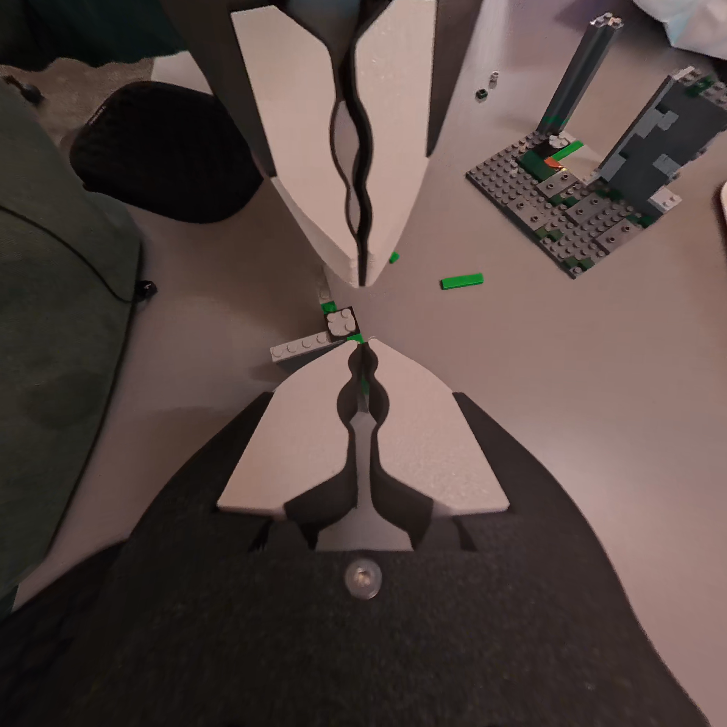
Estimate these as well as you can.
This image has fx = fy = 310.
the surface at (67, 296) vs the surface at (209, 113) closest:
The surface at (67, 296).
range to the surface at (66, 169):
7.7 in.
the surface at (197, 477) depth:
2.7 in.
the surface at (348, 312) depth:
6.3 in.
true distance the surface at (66, 169) to the surface at (348, 312):
8.3 in.
the surface at (400, 42) depth estimate:
3.8 in.
the surface at (0, 288) z-depth:
6.1 in.
the surface at (400, 42)–the surface at (0, 288) distance:
8.4 in.
